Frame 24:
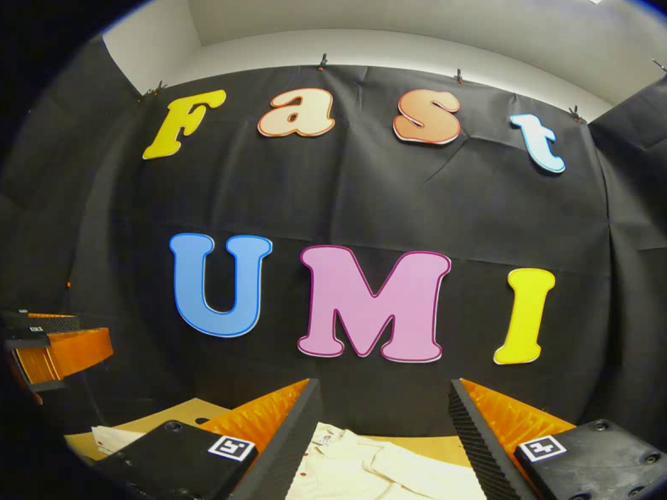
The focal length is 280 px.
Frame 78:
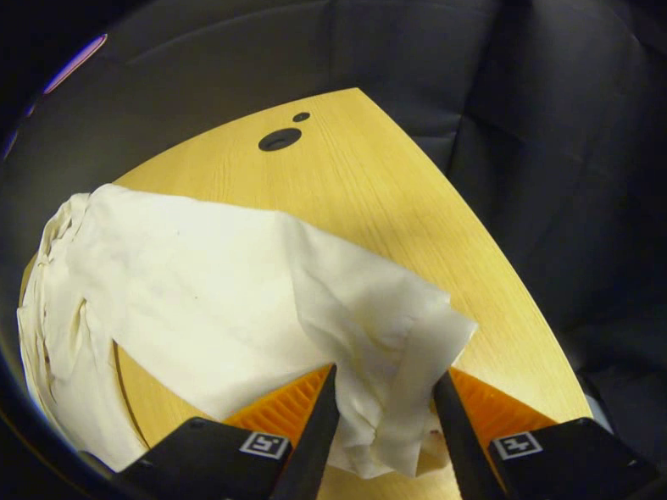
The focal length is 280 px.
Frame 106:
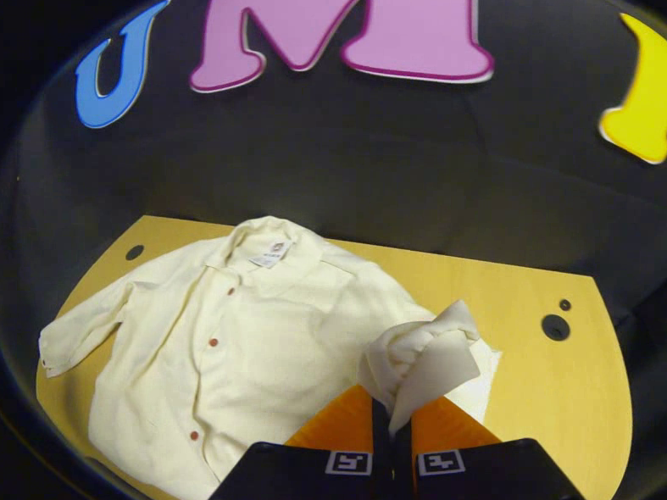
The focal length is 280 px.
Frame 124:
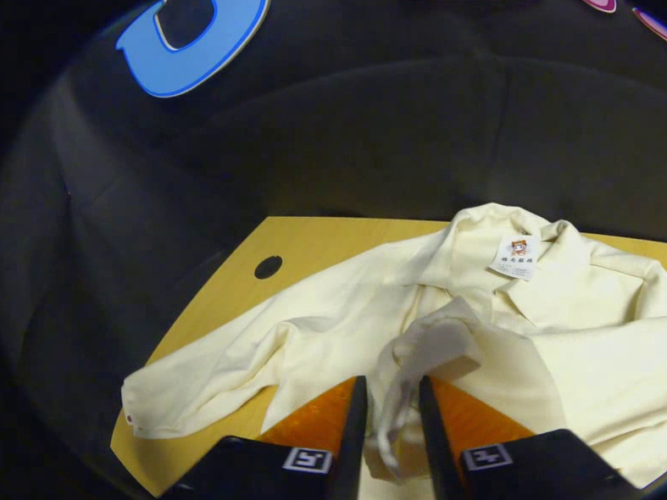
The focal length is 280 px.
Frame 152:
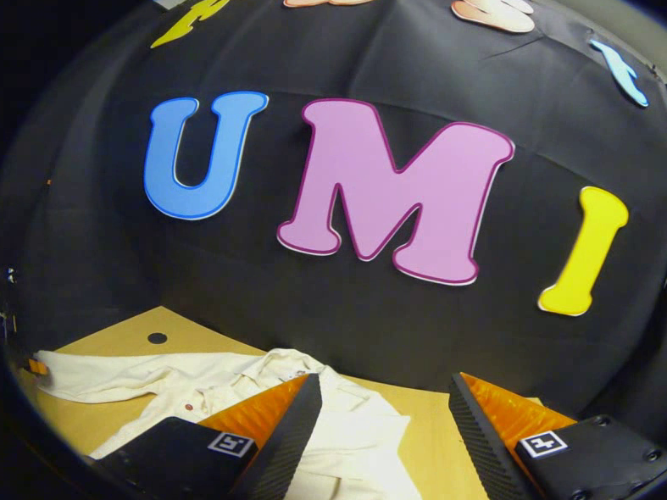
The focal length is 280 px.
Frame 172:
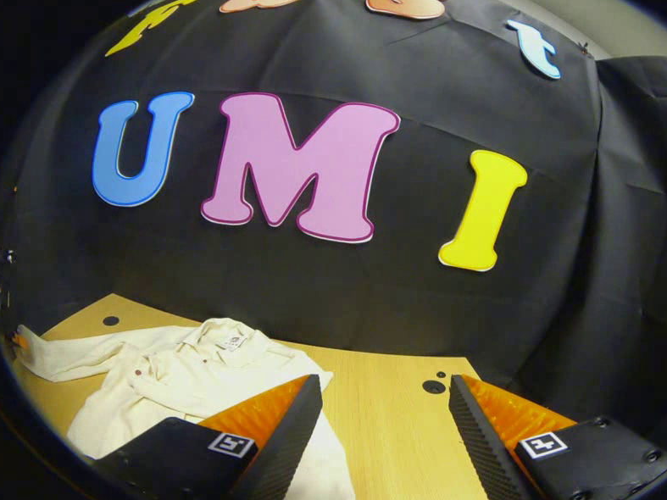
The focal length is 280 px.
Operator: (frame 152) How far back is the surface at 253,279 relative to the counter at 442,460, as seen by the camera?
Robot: ~23.5 cm
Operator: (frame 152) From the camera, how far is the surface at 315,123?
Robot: ~43.0 cm
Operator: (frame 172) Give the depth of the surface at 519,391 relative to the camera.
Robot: ~60.7 cm
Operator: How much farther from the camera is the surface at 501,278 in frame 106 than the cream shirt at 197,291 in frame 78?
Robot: 20.1 cm
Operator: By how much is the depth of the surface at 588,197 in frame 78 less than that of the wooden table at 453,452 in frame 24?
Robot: 21.5 cm
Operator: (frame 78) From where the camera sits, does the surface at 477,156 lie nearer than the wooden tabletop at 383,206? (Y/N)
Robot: N
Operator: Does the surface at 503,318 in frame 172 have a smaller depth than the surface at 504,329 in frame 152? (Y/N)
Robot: N
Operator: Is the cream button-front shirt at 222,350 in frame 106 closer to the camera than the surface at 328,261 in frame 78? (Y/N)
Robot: N
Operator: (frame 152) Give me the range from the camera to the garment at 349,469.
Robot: ~28.0 cm
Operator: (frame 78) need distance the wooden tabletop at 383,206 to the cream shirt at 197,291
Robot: ~17.6 cm
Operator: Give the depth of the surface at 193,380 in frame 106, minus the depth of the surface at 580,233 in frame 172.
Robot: -30.8 cm
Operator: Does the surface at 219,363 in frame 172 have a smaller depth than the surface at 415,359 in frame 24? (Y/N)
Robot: Y
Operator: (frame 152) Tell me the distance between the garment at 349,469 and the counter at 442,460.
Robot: ~18.8 cm
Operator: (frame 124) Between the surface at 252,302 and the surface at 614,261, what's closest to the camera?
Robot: the surface at 614,261
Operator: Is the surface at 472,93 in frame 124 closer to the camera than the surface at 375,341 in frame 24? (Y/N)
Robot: Y
